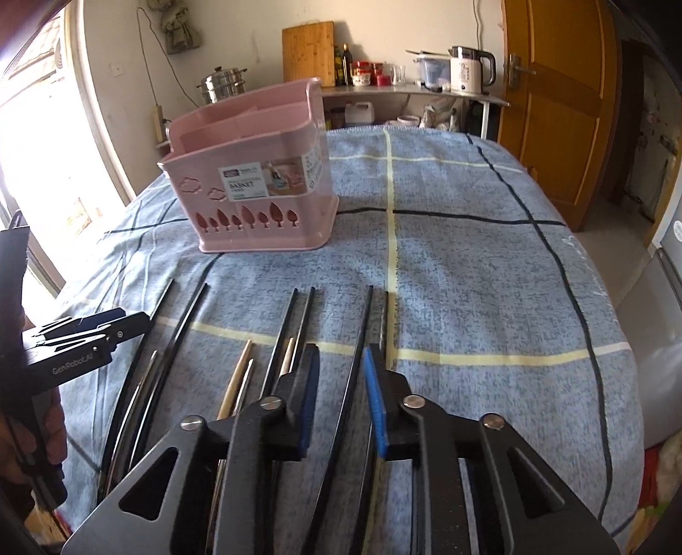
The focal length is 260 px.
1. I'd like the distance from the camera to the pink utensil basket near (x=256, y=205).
210 millimetres
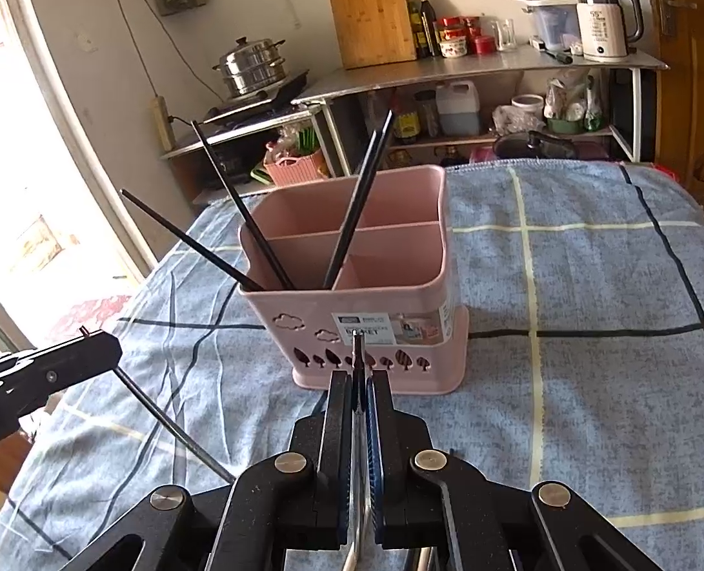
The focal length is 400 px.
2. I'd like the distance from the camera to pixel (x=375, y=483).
75 millimetres
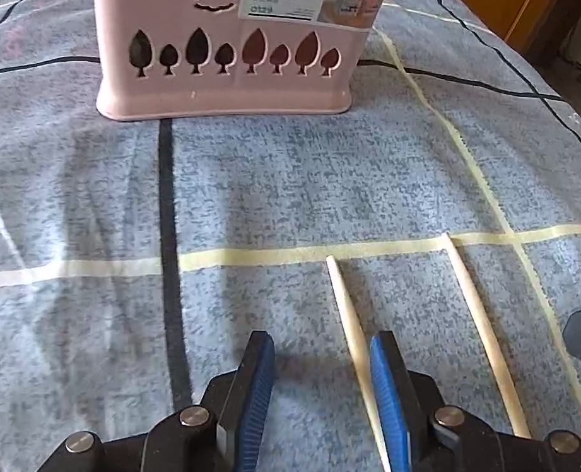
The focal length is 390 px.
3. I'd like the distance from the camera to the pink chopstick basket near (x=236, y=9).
154 millimetres
